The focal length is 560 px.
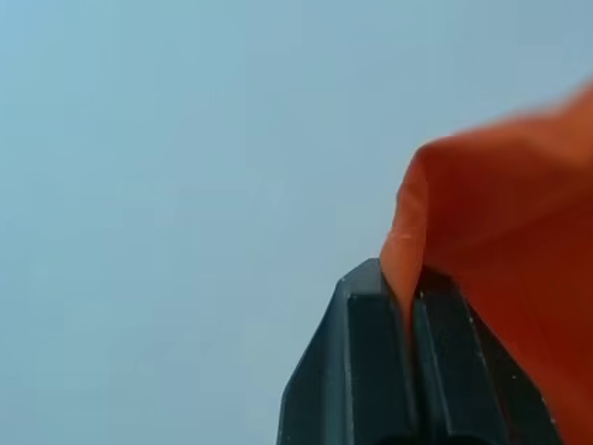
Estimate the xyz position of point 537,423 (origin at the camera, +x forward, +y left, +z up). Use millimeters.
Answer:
(61, -28, -23)

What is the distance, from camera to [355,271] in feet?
0.28

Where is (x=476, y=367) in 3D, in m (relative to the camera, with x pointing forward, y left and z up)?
(0.067, -0.022, -0.018)

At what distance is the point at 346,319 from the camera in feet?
0.24

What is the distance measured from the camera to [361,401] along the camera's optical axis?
0.198 feet

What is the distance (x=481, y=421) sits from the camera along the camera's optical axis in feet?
0.20

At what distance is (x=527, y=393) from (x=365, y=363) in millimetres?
20

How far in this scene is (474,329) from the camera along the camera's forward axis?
0.07 m

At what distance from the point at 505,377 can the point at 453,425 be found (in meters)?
0.01

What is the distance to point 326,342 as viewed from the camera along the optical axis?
73 mm

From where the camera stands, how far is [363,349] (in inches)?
2.62

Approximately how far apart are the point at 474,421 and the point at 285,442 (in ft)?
0.07

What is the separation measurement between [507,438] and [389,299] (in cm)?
2.3

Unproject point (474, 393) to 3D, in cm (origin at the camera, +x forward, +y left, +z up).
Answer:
(6.3, -2.1, -2.0)

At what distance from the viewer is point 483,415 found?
0.06 meters

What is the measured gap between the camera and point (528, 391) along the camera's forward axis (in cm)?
6.5
